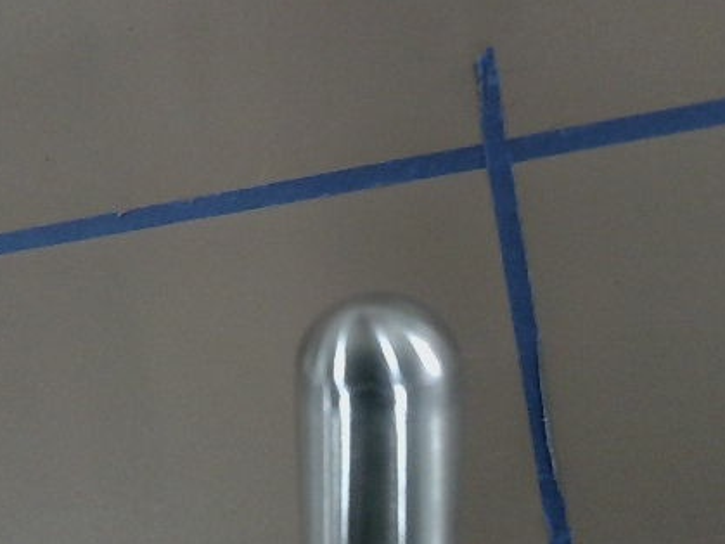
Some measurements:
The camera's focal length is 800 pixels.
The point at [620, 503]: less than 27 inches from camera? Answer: yes
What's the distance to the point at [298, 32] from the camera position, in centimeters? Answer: 26.6 centimeters
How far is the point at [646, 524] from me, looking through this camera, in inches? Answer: 11.7 inches
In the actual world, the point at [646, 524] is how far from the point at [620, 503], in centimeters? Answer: 1.3 centimeters
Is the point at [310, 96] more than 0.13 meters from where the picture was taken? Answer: yes
